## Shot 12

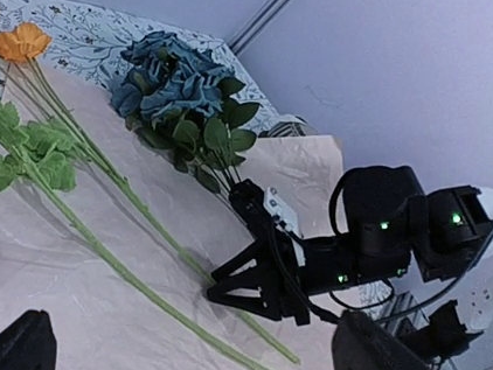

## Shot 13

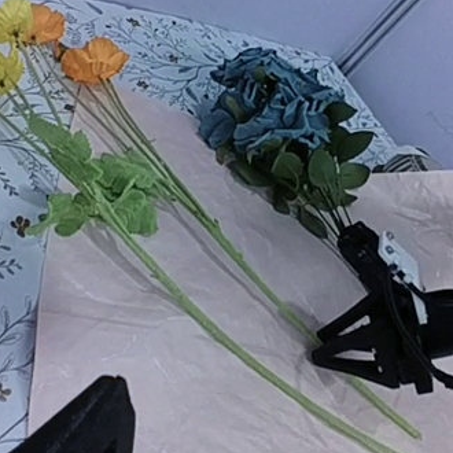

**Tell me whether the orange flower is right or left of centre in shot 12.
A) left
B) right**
A)

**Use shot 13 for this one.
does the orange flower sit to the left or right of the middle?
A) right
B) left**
B)

